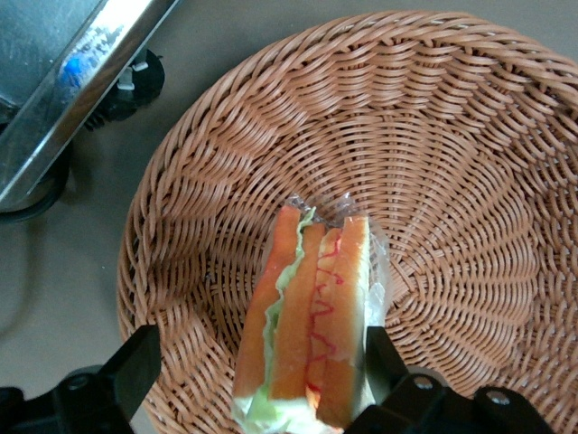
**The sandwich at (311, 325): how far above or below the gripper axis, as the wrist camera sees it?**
up by 0.7 in

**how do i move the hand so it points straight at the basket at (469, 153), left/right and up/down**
right by 4.8 in, up by 3.3 in

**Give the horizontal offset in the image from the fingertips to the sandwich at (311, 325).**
right by 0.8 in

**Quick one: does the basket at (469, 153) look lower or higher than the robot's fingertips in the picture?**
higher

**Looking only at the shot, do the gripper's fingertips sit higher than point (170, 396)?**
yes

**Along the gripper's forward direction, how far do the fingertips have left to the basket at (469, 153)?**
2.6 in

